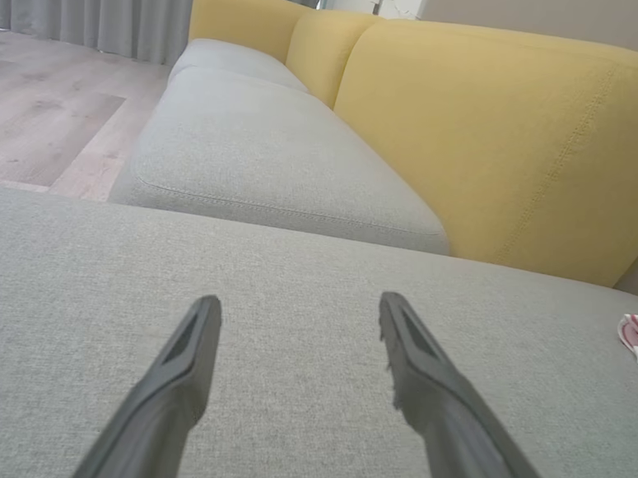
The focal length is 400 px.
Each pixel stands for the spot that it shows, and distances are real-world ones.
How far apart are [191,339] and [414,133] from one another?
0.972 meters

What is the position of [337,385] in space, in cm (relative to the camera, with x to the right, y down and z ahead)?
(1.1, 9.2, 24.7)

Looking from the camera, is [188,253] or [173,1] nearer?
[188,253]

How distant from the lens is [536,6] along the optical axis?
114.6 cm

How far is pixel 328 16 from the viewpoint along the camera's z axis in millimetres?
1963

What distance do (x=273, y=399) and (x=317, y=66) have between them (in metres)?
1.877

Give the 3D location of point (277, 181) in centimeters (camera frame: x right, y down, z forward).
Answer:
(-6.5, -8.9, 63.2)

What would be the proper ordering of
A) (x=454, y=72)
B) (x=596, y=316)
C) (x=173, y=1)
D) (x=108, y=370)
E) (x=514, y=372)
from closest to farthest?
(x=108, y=370)
(x=514, y=372)
(x=596, y=316)
(x=454, y=72)
(x=173, y=1)

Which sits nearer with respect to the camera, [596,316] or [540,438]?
[540,438]

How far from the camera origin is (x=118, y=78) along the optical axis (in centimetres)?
250.6

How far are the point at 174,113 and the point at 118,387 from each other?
2.374 feet

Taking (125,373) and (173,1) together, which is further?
(173,1)

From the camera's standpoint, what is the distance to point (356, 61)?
4.796 ft

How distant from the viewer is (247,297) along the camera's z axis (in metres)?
0.302

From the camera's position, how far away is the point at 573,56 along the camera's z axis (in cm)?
65.1

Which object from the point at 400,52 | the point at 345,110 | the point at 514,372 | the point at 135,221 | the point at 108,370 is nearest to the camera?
the point at 108,370

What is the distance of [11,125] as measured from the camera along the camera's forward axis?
1.413 metres

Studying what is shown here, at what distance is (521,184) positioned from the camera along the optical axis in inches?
26.05

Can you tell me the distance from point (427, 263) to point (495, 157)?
353mm

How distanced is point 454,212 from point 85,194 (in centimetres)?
99.0

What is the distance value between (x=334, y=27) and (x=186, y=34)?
6.885ft

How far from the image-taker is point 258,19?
2.559 m

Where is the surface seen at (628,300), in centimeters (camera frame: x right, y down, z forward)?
(43.9, 8.8, 57.6)
